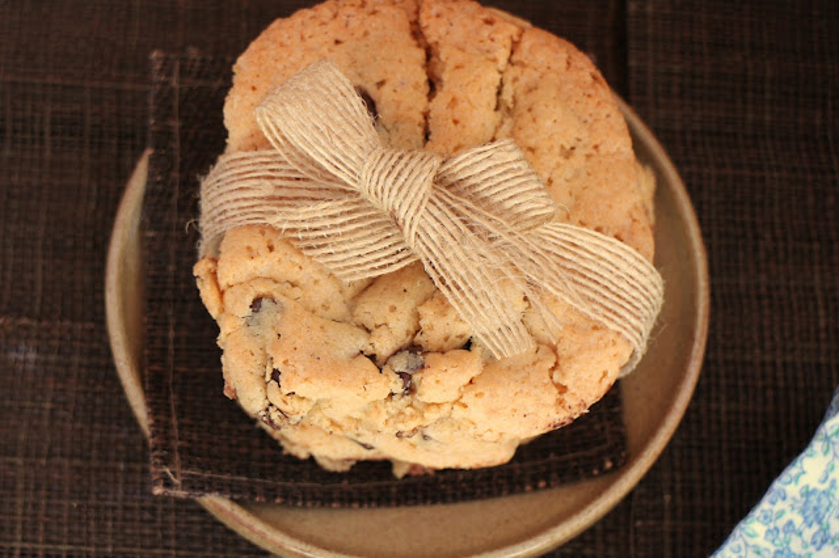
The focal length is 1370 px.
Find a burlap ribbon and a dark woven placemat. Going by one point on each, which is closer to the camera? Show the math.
Burlap ribbon: at (425, 219), depth ≈ 26.1 cm
Dark woven placemat: at (194, 367), depth ≈ 32.5 cm
Comparison: 26.1 < 32.5
Closer: burlap ribbon
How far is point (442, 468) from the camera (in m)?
0.318
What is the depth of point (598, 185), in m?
0.290
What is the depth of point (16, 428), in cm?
36.1
